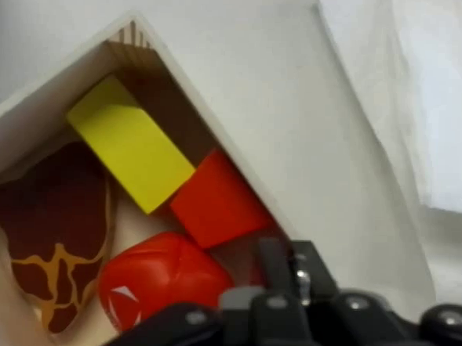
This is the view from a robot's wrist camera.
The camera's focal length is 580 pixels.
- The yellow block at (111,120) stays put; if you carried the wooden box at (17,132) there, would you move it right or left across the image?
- Right.
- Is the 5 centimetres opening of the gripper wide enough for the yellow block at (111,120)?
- Yes.
